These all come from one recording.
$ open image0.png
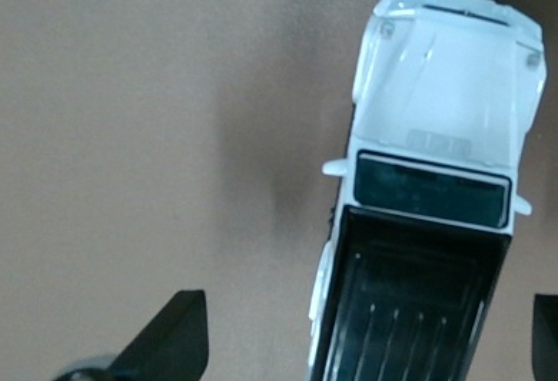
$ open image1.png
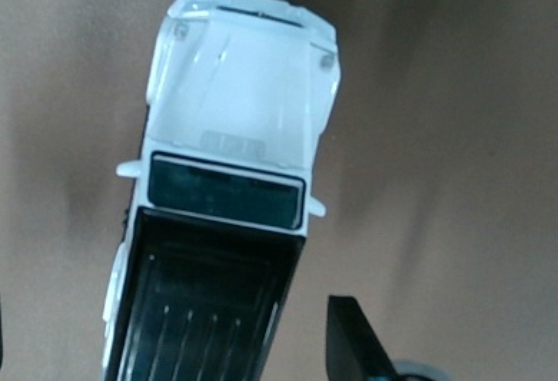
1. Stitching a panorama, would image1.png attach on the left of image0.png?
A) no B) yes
A
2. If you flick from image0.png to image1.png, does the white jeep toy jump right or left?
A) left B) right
A
